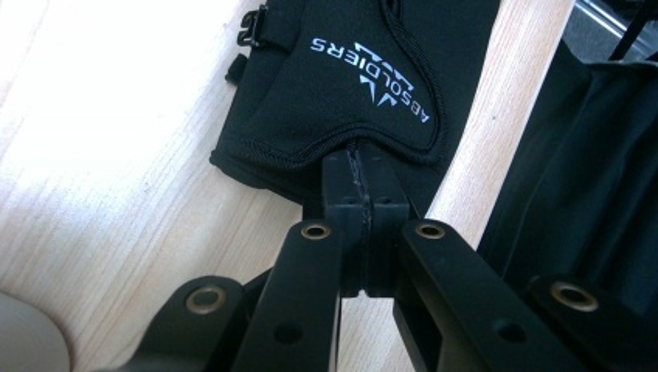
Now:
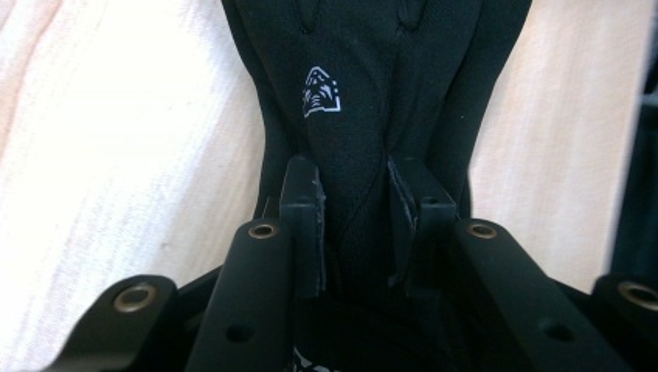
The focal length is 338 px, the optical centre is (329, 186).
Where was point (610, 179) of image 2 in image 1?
[549, 51]
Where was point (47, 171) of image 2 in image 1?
out of view
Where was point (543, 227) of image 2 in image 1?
[497, 73]
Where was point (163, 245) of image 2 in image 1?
[224, 23]
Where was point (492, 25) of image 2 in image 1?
out of view
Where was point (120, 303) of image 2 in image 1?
on the gripper
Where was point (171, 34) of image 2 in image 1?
out of view
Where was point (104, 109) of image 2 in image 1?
out of view
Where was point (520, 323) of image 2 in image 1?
on the gripper
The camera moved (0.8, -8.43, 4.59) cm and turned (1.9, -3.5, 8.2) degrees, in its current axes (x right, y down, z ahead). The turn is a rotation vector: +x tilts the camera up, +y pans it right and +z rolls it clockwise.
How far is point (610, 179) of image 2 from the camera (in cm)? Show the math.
Same point in image 1: (549, 51)
Lens distortion: small
Without the rotation = (549, 51) rotated by (-1.9, 3.5, -8.2) degrees = (554, 26)
Disparity in y = 26 - 179 = -153 px
Pixels from centre = 26 - 186 = -160 px
Depth = (focal length × move down - pixels from centre × move ahead) / disparity = (338 × (-8.43) - (-160) × 4.59) / (-153) = (-2849.34 - (-734.4)) / (-153) = -2114.94 / (-153) = 13.8 cm
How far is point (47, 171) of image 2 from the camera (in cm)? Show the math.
Same point in image 1: out of view, so can't triangulate
Depth ≈ 11.5 cm
